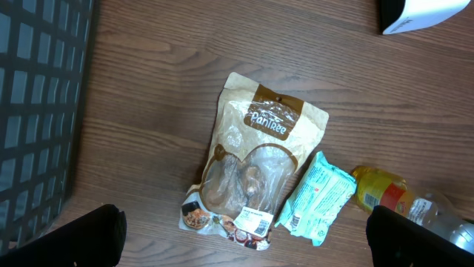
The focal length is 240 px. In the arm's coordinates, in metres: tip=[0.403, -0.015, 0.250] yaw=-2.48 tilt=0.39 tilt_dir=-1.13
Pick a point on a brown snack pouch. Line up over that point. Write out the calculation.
Brown snack pouch: at (255, 163)
Spot straight below the gripper: (222, 146)
Gap right in the picture: about 0.045 m
Gap up in the picture: about -0.026 m
Picture right, in the arm's axes = (cos(yaw), sin(yaw)) = (cos(-2.48), sin(-2.48)) = (-0.789, -0.614)
Picture up, in the arm's axes = (-sin(yaw), cos(yaw)) = (0.614, -0.789)
Move = gap right * picture right + gap up * picture up = 0.045 * (-0.789, -0.614) + (-0.026) * (0.614, -0.789) = (-0.051, -0.007) m
Target = tip + move = (0.403, -0.015) + (-0.051, -0.007) = (0.352, -0.022) m
Distance to move = sqrt((-0.051)^2 + (-0.007)^2) = 0.051 m
Lined up already (within 0.02 m)? 0.051 >= 0.02, so no
